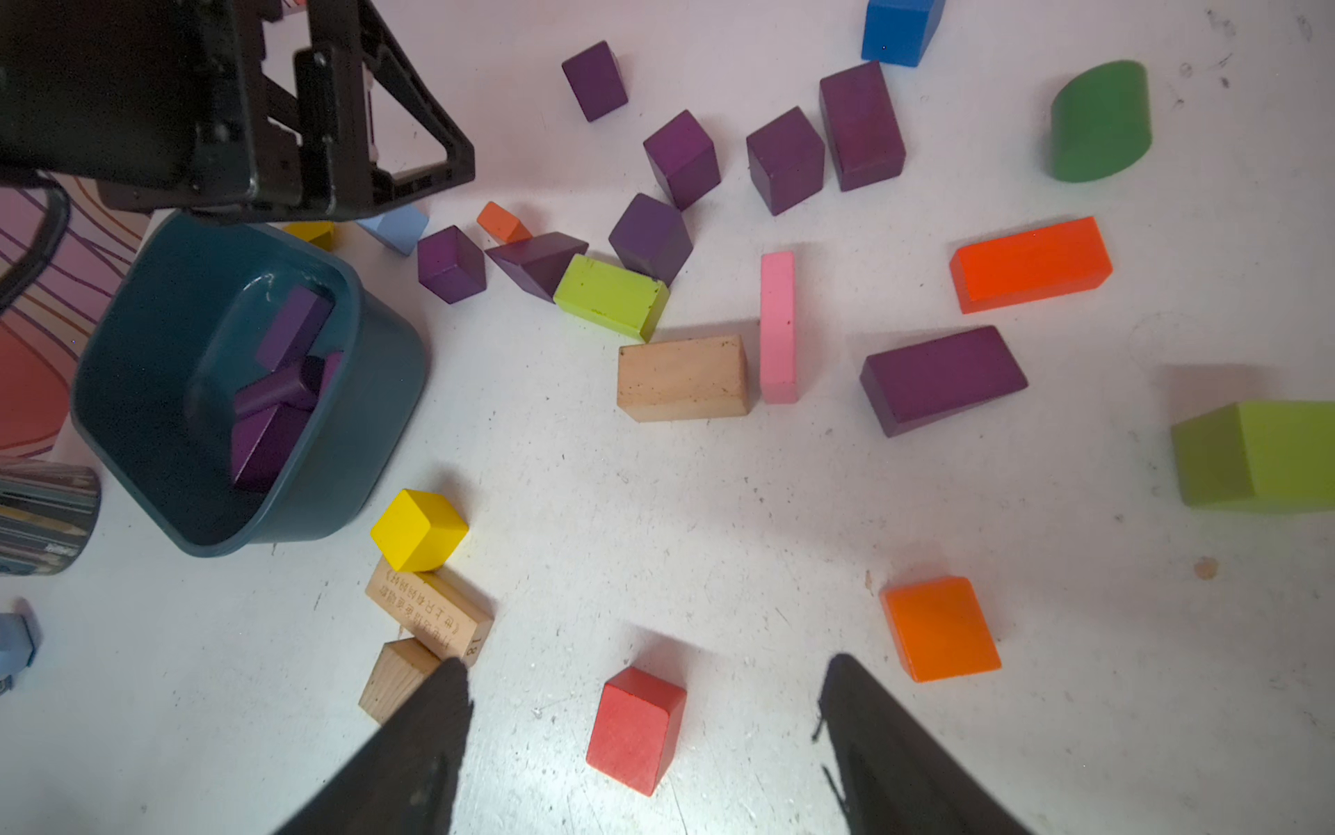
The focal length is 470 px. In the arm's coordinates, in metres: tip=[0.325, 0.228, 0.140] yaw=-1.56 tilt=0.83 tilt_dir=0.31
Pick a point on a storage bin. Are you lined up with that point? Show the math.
Storage bin: pixel (393, 362)
Going straight down, the gripper lands at: (735, 629)
Gap right in the picture ≈ -0.187 m
Gap up in the picture ≈ 0.132 m
Picture right, in the arm's axes = (cos(yaw), sin(yaw)) = (cos(-1.56), sin(-1.56)) = (0.011, -1.000)
Picture up, in the arm's axes = (-sin(yaw), cos(yaw)) = (1.000, 0.011)
Move = gap right × picture right + gap up × picture up = -0.187 × (0.011, -1.000) + 0.132 × (1.000, 0.011) = (0.130, 0.188) m
Target = tip + move = (0.325, 0.228) + (0.130, 0.188) = (0.455, 0.416) m
Distance to move = √(0.130² + 0.188²) = 0.229 m
Lined up (within 0.02 m)? 0.229 ≥ 0.02, so no
